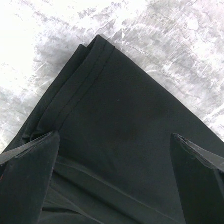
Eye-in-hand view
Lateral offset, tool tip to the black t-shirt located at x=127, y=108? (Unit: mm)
right: 10

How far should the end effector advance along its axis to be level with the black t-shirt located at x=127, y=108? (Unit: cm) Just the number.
2.4

